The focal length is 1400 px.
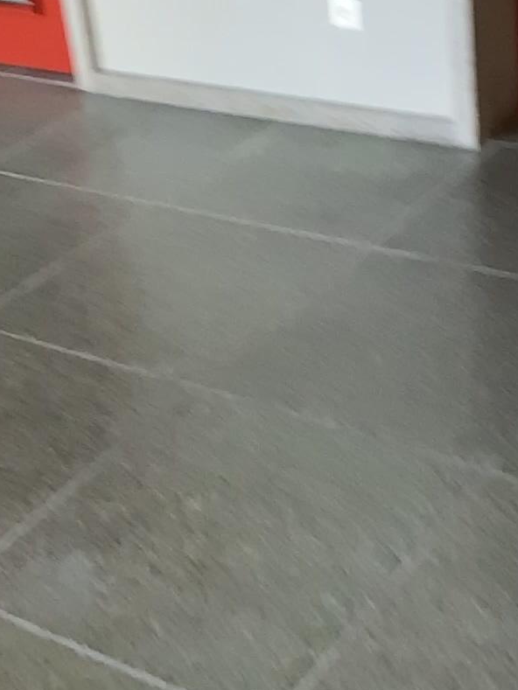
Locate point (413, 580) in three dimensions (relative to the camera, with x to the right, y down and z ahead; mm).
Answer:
(251, 381, 2310)

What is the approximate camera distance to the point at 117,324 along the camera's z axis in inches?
125

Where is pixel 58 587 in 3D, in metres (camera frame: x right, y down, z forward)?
(-0.33, 0.40, 2.40)

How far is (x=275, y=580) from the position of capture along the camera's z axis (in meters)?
2.35

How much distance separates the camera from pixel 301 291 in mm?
3204

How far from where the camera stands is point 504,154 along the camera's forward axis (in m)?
3.74

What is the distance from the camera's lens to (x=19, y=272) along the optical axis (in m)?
3.46

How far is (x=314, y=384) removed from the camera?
9.41 feet

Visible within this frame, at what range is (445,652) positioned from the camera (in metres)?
2.15

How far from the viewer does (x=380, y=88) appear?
3938 millimetres

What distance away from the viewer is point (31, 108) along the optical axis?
177 inches
